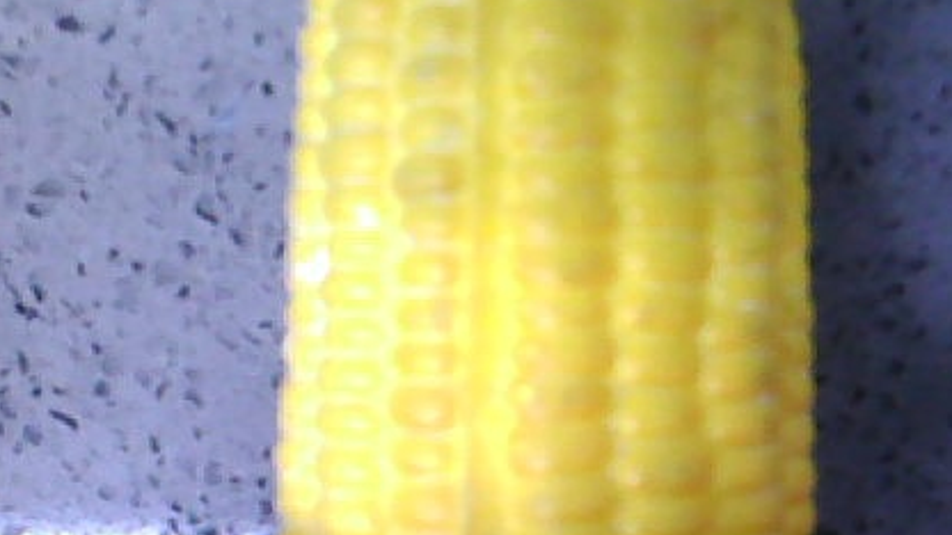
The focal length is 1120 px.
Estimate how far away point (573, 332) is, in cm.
8.2
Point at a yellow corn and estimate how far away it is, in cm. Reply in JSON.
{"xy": [543, 456], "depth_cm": 8.0}
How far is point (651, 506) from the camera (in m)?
0.081
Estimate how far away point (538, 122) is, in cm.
8.3
